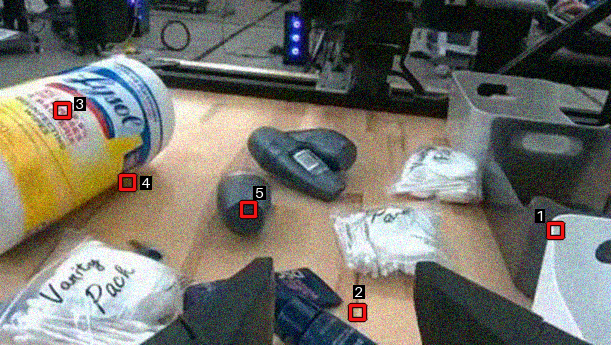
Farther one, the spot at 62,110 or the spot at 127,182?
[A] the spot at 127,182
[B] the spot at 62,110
A

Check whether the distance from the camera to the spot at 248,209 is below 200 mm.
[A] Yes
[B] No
B

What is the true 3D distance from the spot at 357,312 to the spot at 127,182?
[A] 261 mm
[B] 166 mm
A

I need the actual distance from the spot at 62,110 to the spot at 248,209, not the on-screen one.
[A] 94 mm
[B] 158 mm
B

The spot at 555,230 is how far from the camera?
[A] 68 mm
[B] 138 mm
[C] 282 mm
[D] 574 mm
C

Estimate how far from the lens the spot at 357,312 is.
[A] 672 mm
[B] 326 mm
B

